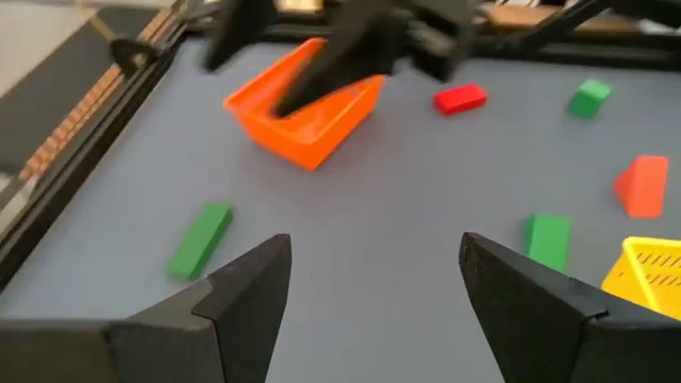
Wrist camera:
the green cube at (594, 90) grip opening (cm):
3.0
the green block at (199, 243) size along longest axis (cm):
7.4
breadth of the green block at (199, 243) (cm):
2.8
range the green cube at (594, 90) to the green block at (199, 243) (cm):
46.5
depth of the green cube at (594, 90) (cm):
40.3
